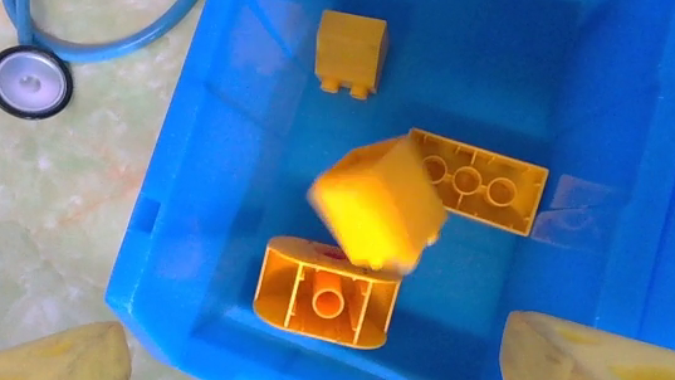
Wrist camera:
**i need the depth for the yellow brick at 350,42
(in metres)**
Approx. 0.241m

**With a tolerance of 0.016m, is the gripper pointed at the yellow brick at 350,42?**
No

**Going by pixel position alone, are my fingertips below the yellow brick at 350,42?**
Yes

